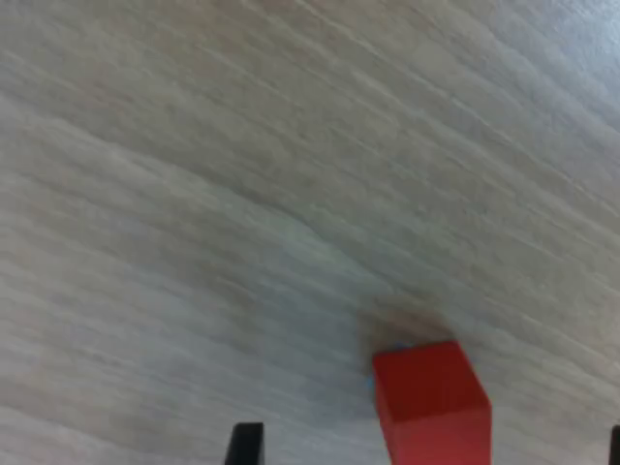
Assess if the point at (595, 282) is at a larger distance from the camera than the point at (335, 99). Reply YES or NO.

YES

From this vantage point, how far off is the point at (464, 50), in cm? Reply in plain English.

It's 13.2 centimeters away.

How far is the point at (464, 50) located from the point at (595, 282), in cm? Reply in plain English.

That's roughly 7.9 centimeters.

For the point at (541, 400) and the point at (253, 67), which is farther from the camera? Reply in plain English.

That would be the point at (541, 400).

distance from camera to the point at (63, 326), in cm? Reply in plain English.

Depth: 15.1 centimeters.

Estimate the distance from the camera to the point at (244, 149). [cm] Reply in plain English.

It's roughly 13.5 centimeters from the lens.

